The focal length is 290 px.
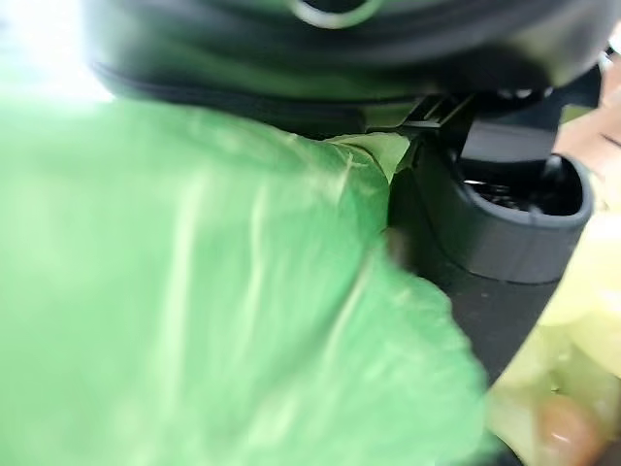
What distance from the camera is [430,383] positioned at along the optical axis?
2.56 inches

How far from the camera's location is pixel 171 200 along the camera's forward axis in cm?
7.8

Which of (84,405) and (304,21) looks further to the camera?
(84,405)

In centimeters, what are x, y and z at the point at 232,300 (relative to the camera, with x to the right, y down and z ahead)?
(-2.5, 1.6, 8.0)

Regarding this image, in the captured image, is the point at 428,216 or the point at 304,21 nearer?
the point at 304,21

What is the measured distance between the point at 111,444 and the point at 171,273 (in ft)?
0.136

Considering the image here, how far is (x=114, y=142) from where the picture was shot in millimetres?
68

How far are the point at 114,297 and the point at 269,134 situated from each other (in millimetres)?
58

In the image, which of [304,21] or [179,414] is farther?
[179,414]

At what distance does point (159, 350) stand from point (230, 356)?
0.058 ft

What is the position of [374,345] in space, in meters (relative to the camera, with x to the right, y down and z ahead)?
(0.011, 0.024, 0.069)

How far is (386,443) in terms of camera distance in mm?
68

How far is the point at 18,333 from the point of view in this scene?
0.066 meters

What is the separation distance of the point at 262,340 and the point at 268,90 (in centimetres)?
6.1

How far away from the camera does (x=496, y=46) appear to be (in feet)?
0.120

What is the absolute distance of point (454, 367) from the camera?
6.5cm

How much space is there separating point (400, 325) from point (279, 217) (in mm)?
40

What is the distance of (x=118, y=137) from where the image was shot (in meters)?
0.066

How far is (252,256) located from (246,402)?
4.0 centimetres

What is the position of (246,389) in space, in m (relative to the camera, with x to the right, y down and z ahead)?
(-0.022, 0.041, 0.082)

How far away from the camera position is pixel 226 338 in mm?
80
